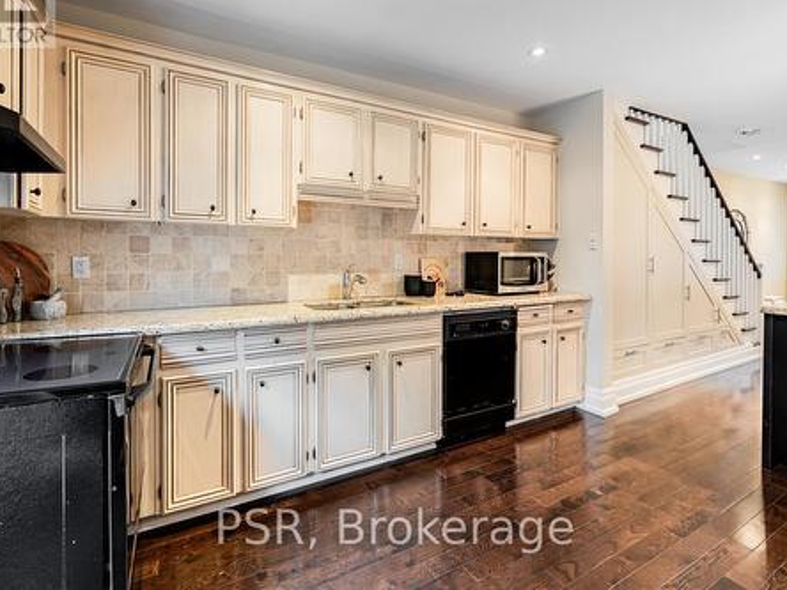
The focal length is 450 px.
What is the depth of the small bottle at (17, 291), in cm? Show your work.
Edges: (18, 268), (15, 322)
Physical size: about 25.6 cm
Size in the image = sqrt((18 - 15)^2 + (322 - 268)^2) = 54 px
Distance from the camera = focal length * physical size / size in the image = 450 * 25.6 / 54 = 213.3 cm
